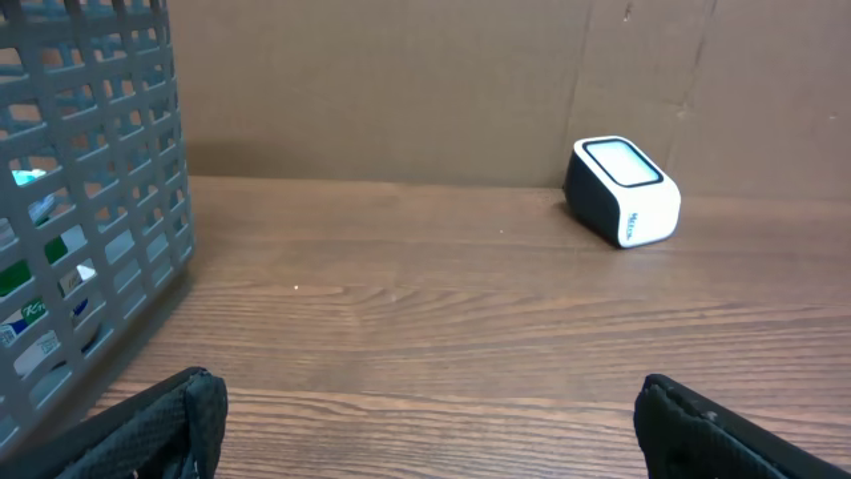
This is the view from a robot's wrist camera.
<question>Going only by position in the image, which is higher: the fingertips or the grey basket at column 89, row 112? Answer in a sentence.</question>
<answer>The grey basket at column 89, row 112 is higher in the image.</answer>
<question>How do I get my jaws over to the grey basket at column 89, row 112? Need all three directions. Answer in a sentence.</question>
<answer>I'd say 0.186 meters left, 0.032 meters up and 0.172 meters forward.</answer>
